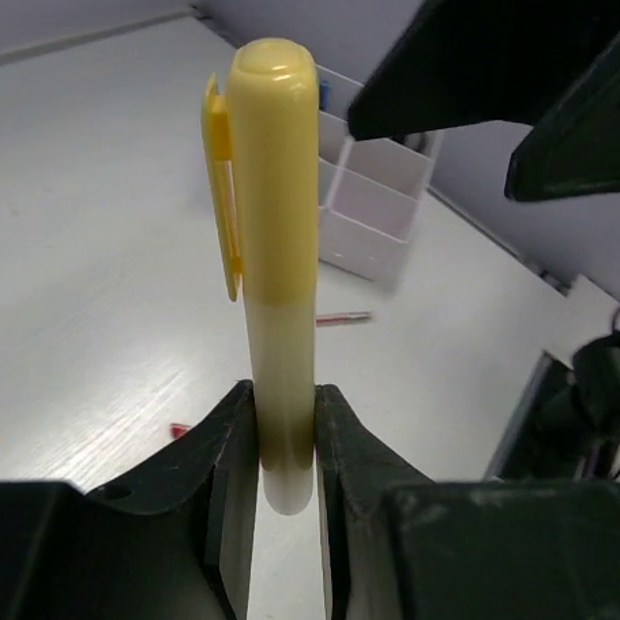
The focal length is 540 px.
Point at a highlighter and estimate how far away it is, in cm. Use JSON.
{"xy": [258, 126], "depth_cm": 8.2}
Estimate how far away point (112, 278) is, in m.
0.494
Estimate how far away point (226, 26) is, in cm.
85.9
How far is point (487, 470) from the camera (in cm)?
52.1
